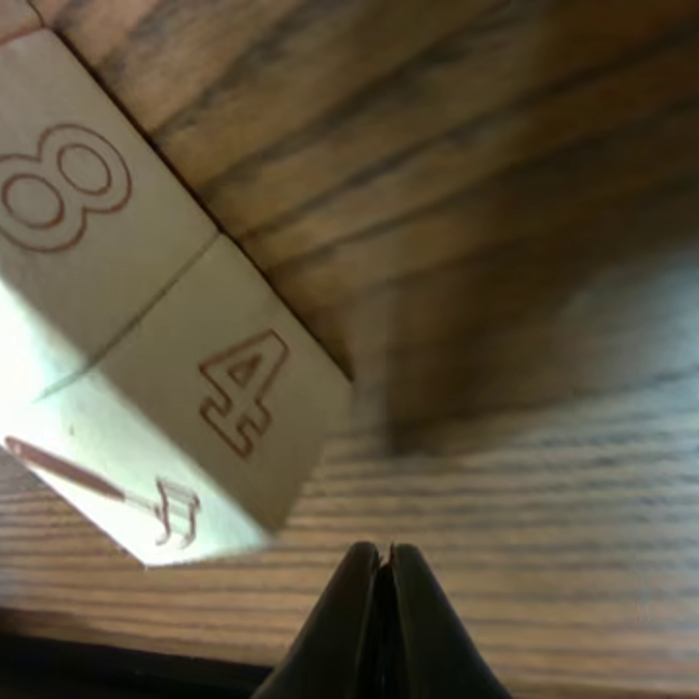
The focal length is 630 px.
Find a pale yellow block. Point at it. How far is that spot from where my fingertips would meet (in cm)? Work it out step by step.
Where the fingertips would meet: pixel (379, 578), depth ≈ 9.5 cm
Pale yellow block: pixel (206, 404), depth ≈ 7.6 cm
Ahead = object depth − fingertip depth = 7.6 − 9.5 = -1.9 cm
Right of the fingertips ≈ -2.1 cm
Down from the fingertips ≈ -2.8 cm
Straight-line distance = √(ahead² + right² + down²) = √((-1.9)² + (-2.1)² + (-2.8)²) = 4.0 cm
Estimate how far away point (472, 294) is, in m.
0.080
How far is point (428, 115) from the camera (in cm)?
6.7
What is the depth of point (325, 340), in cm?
9.4
